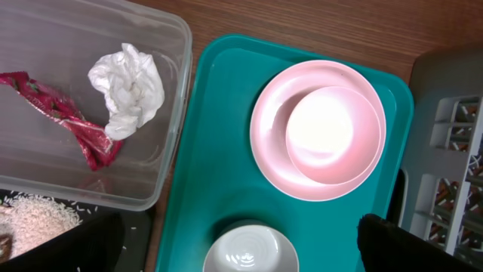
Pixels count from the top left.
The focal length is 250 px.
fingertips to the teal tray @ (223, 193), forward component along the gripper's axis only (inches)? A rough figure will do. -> approx. 8 inches
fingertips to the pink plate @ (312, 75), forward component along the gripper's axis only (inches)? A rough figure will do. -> approx. 10 inches
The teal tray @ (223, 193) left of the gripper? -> yes
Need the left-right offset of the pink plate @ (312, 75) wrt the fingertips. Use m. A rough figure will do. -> right 0.09 metres
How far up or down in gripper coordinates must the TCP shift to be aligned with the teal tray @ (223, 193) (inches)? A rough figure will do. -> down 6 inches
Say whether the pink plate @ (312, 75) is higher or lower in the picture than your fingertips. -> higher
